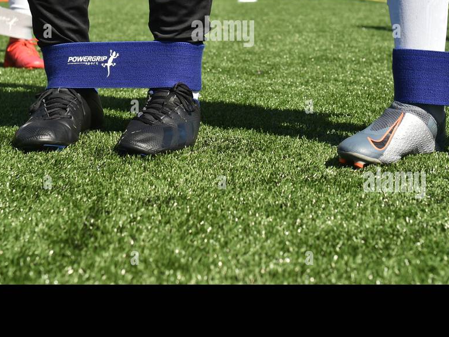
Q1. need width of the black football boot at column 59, row 119
A1. Approximately 0.09 m.

Q2. how far is it the grey football boot at column 396, row 135 to the black football boot at column 59, row 119
A2. They're about 0.49 m apart.

Q3. Let me know the depth of the black football boot at column 59, row 119.
A3. Around 1.69 m.

Q4. How much distance separates the camera from the grey football boot at column 396, row 135?
A4. That's 1.58 m.

